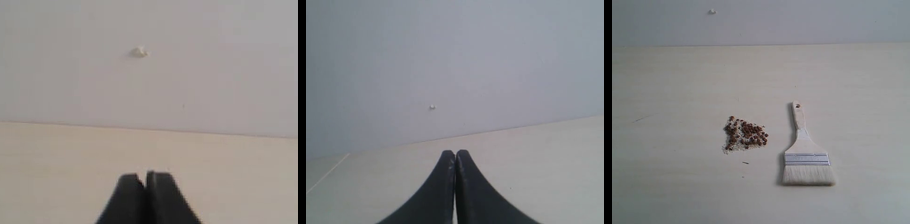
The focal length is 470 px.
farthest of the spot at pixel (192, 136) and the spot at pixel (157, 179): the spot at pixel (192, 136)
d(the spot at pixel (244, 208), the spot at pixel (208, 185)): 5.7 centimetres
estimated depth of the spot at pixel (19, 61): 65.3 centimetres
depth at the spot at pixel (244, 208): 56.7 centimetres
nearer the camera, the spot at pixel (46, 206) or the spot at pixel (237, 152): the spot at pixel (46, 206)
